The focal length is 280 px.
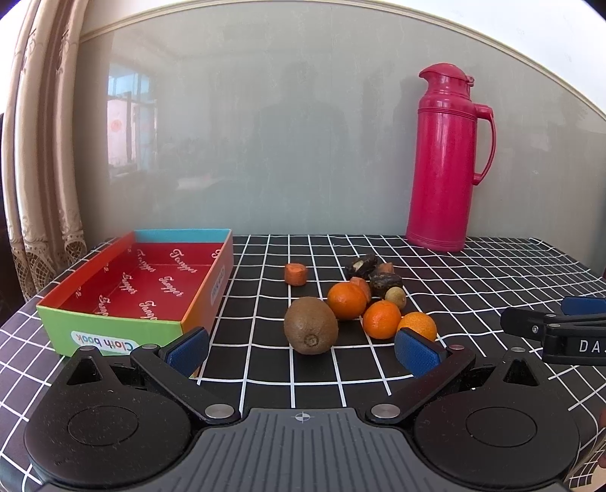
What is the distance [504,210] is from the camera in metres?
0.620

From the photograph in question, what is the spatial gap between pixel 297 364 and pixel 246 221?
1.365 feet

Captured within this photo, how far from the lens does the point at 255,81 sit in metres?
0.490

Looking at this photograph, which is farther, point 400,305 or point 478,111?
point 478,111

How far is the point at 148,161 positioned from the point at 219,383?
1.739ft

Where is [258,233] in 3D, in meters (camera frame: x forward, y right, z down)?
(0.609, -0.097, -0.060)

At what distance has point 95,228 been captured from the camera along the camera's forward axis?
57.1cm

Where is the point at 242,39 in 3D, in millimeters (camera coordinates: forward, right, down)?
(449, -127, -464)

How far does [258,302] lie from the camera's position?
330 millimetres

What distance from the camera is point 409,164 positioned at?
571mm

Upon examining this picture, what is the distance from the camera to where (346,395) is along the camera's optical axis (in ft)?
0.675

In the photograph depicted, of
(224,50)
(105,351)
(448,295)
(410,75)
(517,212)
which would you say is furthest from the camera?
(517,212)

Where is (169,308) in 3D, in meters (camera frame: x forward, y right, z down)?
(0.300, -0.154, 0.055)

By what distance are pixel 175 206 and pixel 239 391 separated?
49.1 centimetres

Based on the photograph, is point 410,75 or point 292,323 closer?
point 292,323

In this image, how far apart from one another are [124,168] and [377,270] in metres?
0.575

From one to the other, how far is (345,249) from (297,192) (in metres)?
0.170

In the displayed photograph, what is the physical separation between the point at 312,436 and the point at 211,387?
181 millimetres

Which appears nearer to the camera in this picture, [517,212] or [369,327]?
[369,327]

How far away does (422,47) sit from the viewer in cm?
46.6

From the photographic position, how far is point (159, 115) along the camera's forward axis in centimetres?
49.7

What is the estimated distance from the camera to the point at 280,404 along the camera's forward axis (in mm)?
193

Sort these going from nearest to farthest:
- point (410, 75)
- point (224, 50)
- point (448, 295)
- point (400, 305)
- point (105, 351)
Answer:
point (105, 351) → point (400, 305) → point (448, 295) → point (224, 50) → point (410, 75)
